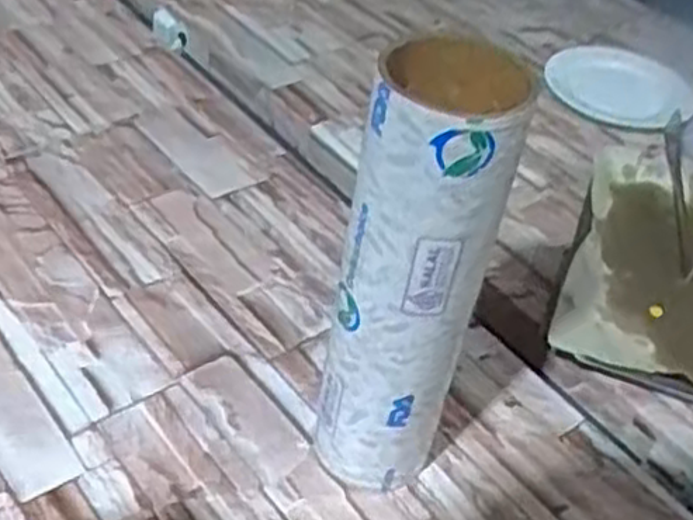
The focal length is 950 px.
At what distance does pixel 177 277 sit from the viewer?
808 millimetres

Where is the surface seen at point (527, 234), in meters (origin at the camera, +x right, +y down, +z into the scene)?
(0.171, -0.025, 0.904)

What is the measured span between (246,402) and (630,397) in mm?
318

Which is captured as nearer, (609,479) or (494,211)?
(494,211)

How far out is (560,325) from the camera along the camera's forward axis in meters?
0.791

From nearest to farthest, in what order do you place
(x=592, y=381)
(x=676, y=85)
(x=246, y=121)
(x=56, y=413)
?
(x=56, y=413) → (x=592, y=381) → (x=246, y=121) → (x=676, y=85)

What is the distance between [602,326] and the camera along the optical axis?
2.664ft

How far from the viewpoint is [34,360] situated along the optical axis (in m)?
0.720

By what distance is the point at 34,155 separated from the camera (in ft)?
2.981

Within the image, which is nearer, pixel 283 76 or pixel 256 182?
pixel 256 182

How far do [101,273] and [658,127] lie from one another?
0.627m

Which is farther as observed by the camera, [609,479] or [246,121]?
[246,121]

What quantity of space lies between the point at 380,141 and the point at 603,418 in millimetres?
406

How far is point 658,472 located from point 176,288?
41.3 centimetres

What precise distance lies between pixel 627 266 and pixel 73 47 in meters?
0.643

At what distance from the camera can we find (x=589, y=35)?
4.115ft

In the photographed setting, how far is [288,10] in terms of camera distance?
122.1cm

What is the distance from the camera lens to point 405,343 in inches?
22.48

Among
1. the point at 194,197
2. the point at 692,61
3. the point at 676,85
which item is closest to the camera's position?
the point at 194,197

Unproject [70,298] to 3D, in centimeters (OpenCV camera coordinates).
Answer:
(-22.8, 3.2, 77.4)

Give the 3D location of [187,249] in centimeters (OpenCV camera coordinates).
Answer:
(-14.1, -0.9, 83.6)

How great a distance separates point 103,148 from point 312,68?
29.3 centimetres

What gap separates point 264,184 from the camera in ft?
2.976
